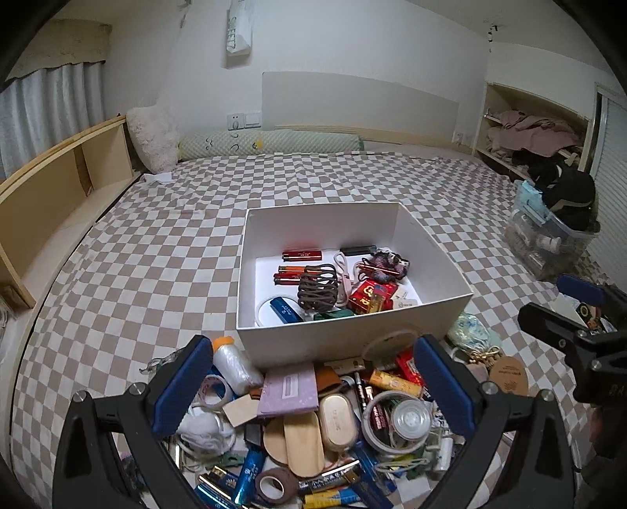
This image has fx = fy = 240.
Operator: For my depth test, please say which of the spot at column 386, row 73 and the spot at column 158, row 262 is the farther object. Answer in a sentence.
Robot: The spot at column 386, row 73 lies farther out.
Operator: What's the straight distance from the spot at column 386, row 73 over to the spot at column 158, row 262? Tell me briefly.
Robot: Roughly 1.329 m in a straight line.
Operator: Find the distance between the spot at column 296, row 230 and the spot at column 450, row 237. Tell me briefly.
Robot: ~0.428 m
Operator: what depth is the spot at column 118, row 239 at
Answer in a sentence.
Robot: Its depth is about 0.495 m.
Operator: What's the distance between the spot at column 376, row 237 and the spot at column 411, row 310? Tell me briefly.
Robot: 0.276 m or so.
